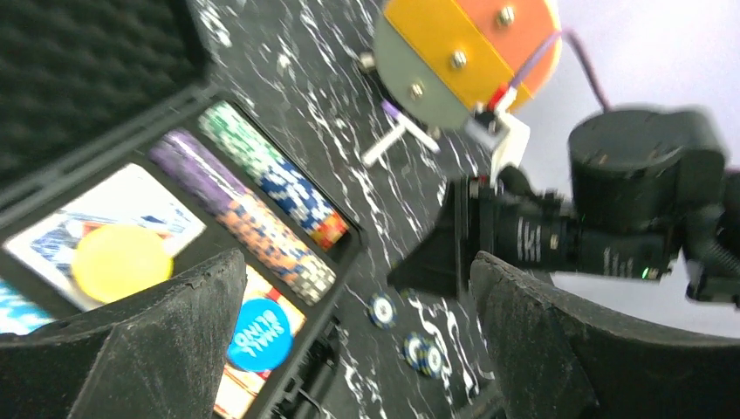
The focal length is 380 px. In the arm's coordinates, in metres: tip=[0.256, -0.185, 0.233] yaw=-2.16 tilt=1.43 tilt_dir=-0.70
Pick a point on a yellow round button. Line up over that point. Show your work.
Yellow round button: pixel (121, 262)
Where the gripper would land: (186, 339)
Error right in the picture ≈ -0.066 m
Error up in the picture ≈ 0.025 m
Picture right, in the arm's axes = (cos(yaw), sin(yaw)) = (cos(-2.16), sin(-2.16)) = (-0.556, -0.831)
Picture up, in the arm's axes = (-sin(yaw), cos(yaw)) = (0.831, -0.556)
Move = error right × picture right + error up × picture up = -0.066 × (-0.556, -0.831) + 0.025 × (0.831, -0.556) = (0.057, 0.041) m
Target = tip + move = (0.256, -0.185) + (0.057, 0.041) = (0.313, -0.144) m
Distance to move = √(0.057² + 0.041²) = 0.070 m
Lined up to begin with (within 0.02 m)? 0.070 ≥ 0.02, so no
